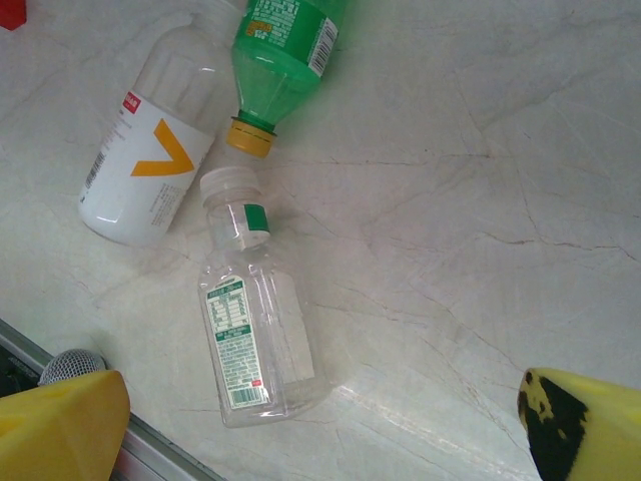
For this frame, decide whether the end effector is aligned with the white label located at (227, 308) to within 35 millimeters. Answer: no
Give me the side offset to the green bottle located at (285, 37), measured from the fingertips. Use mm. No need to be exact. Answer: left: 20 millimeters
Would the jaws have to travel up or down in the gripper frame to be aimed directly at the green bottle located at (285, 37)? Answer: up
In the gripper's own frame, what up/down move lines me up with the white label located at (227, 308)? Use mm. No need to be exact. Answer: down: 65 millimeters
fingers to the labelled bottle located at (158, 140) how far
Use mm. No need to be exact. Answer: 229 millimeters
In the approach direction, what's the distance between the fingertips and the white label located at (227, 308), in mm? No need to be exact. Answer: 123 millimeters
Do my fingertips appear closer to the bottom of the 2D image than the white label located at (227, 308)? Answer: yes
